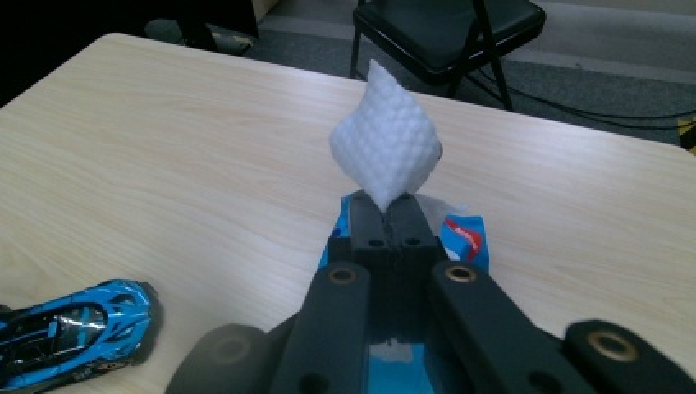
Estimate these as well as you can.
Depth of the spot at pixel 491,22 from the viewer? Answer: 87.2 centimetres
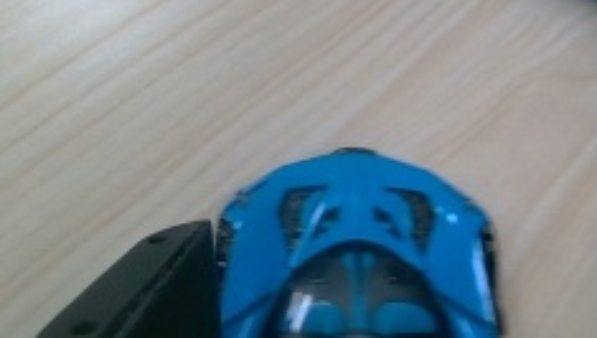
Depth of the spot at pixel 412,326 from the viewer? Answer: 11.6 centimetres
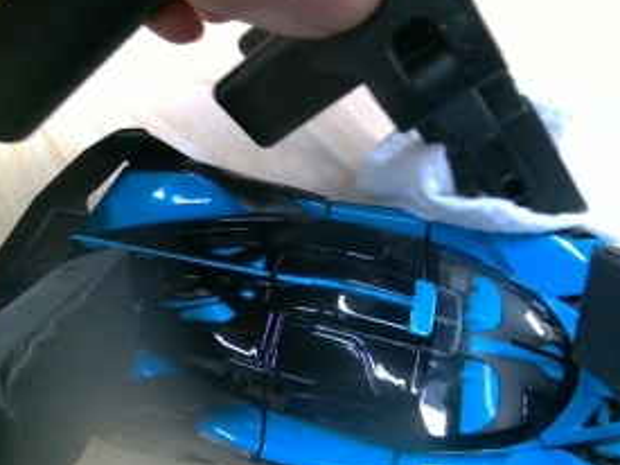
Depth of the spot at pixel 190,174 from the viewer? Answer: 11.8 centimetres
